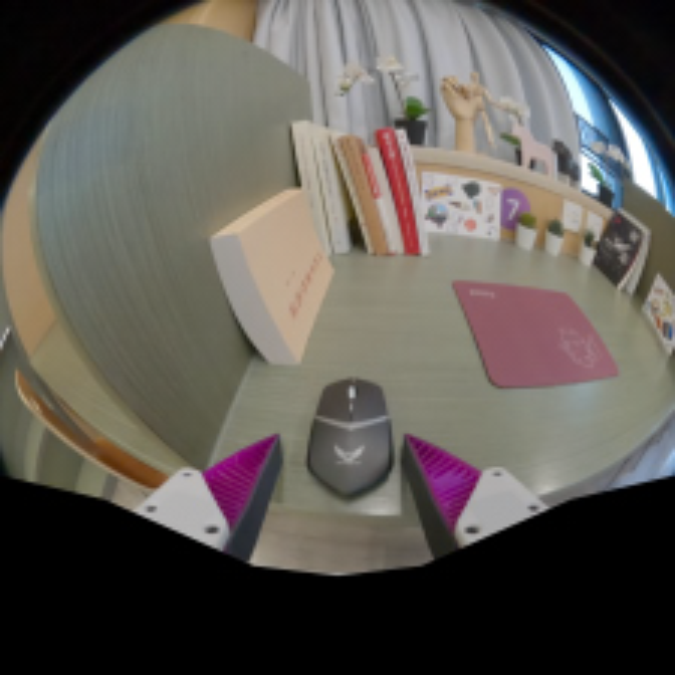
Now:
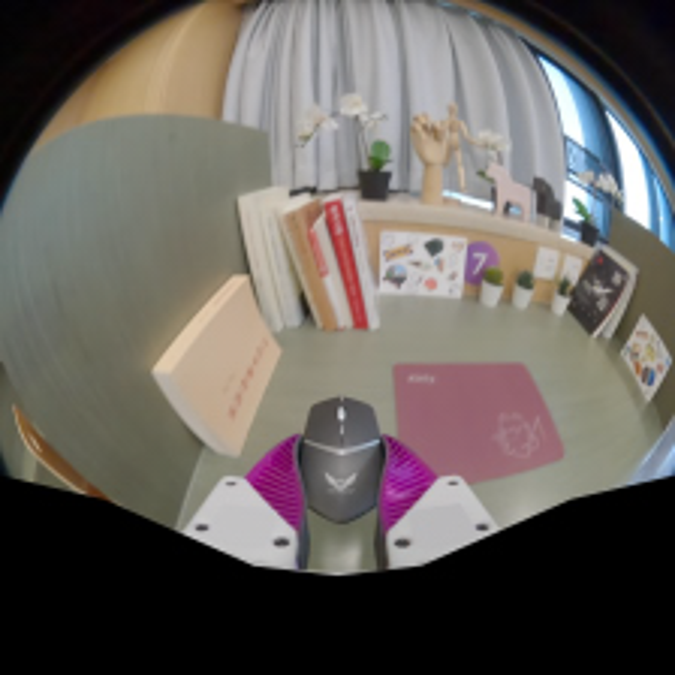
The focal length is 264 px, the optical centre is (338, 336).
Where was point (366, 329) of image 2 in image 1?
[417, 255]
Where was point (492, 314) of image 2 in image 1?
[529, 256]
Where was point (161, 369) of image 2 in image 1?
[223, 236]
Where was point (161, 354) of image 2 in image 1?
[221, 227]
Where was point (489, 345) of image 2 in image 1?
[534, 276]
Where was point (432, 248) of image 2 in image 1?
[470, 191]
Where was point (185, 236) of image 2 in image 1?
[251, 132]
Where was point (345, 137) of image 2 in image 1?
[372, 99]
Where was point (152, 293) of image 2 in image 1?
[220, 164]
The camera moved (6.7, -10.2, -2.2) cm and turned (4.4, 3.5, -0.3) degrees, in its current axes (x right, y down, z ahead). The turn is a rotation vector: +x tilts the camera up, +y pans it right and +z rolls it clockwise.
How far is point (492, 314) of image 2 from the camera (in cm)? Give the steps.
Match in image 1: (529, 256)
Lens distortion: too large to triangulate
Depth ≈ 54.8 cm
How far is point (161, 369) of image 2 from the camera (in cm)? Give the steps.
Match in image 1: (223, 236)
Lens distortion: too large to triangulate
Depth ≈ 21.7 cm
